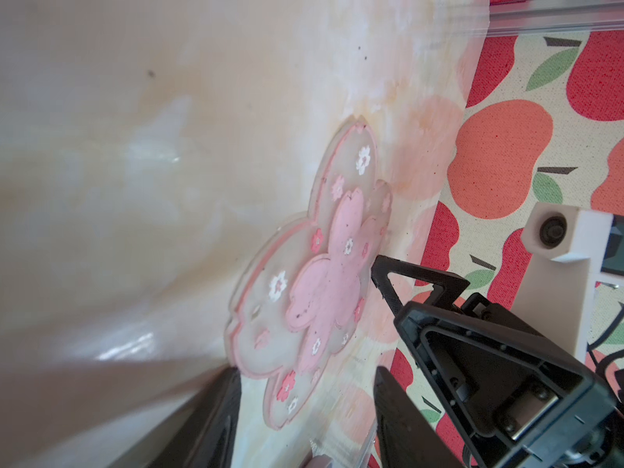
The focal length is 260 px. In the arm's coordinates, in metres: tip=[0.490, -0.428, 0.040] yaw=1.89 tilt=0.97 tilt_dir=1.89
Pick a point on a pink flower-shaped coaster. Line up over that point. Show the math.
Pink flower-shaped coaster: at (297, 301)
Spot straight below the gripper: (257, 348)
Gap right in the image: about 0.027 m
Gap up in the image: about 0.004 m
Image right, in the arm's axes = (cos(yaw), sin(yaw)) = (cos(1.89), sin(1.89)) = (-0.314, 0.949)
Image up, in the arm's axes = (-sin(yaw), cos(yaw)) = (-0.949, -0.314)
Move = gap right * image right + gap up * image up = 0.027 * (-0.314, 0.949) + 0.004 * (-0.949, -0.314) = (-0.012, 0.024) m
Goal = tip + move = (0.490, -0.428) + (-0.012, 0.024) = (0.478, -0.404) m
Length of the move = sqrt((-0.012)^2 + 0.024^2) = 0.027 m
Lined up before the move (within 0.02 m)? 0.027 >= 0.02, so no
